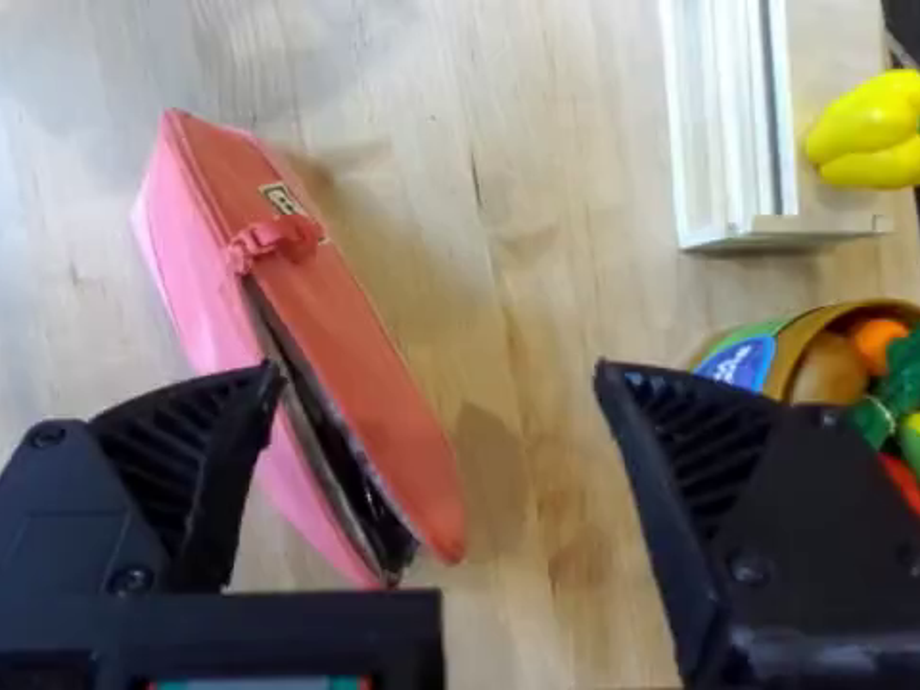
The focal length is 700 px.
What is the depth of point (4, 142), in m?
0.331
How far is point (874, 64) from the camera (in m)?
0.411
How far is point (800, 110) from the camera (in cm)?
39.1
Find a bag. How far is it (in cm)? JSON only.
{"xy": [292, 328], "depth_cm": 27.3}
